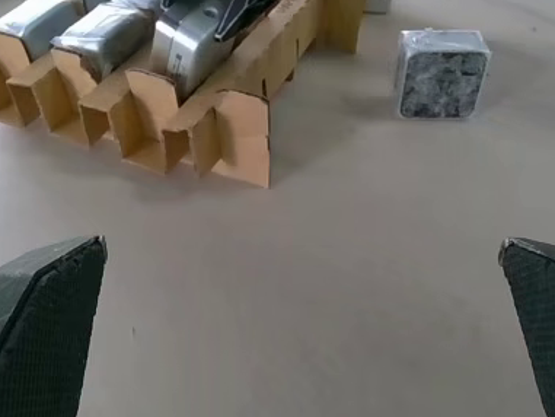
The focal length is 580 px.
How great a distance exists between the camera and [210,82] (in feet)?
0.850

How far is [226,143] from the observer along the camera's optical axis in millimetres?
257

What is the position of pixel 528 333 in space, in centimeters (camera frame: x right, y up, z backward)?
(4.2, -2.1, -9.6)

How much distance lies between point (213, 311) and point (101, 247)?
115 millimetres

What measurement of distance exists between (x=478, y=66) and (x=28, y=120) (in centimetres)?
22.9

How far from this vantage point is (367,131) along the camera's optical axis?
294mm

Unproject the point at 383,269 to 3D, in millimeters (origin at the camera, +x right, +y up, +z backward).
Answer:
(42, -24, -227)

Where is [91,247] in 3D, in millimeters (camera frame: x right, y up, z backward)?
(-31, -6, -94)

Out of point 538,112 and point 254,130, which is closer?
point 254,130

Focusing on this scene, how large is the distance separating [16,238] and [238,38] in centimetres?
14.0

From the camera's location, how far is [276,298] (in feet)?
0.705

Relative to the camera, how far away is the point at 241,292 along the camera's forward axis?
0.217 m

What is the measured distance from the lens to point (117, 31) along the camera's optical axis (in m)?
0.272

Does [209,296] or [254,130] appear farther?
[254,130]

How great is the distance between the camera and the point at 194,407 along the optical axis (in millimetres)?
180

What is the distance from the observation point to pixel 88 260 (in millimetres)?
91

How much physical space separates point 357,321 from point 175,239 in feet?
0.270

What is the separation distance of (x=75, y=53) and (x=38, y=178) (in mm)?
61

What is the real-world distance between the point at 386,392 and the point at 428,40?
0.585 ft

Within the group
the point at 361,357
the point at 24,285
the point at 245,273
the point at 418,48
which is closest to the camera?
the point at 24,285

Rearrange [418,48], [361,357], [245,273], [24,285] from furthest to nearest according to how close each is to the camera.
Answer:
[418,48] > [245,273] > [361,357] > [24,285]

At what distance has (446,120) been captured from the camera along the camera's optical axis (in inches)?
11.86
